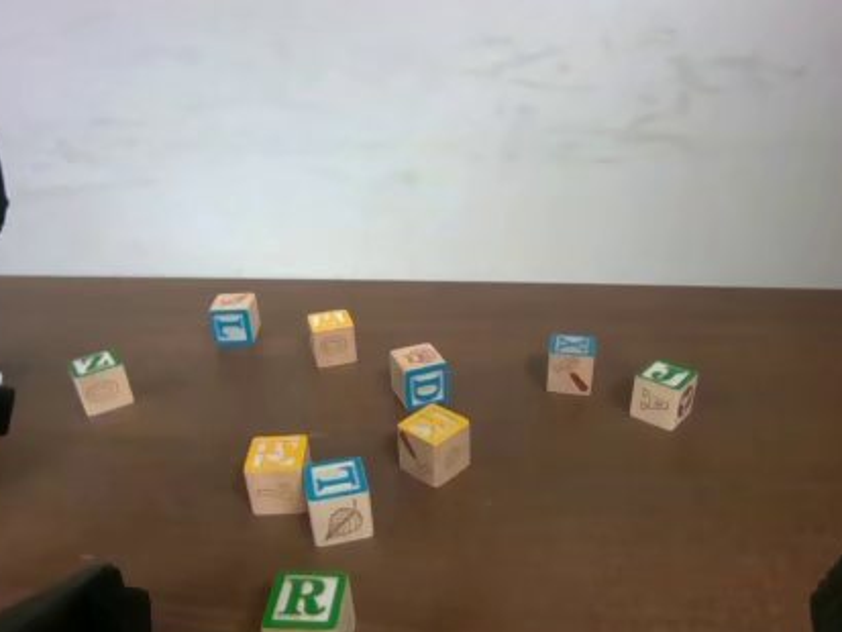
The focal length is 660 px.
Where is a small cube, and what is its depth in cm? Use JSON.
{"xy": [433, 437], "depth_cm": 36.2}
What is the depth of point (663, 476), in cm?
37.8
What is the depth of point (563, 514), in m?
0.351
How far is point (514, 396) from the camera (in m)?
0.452
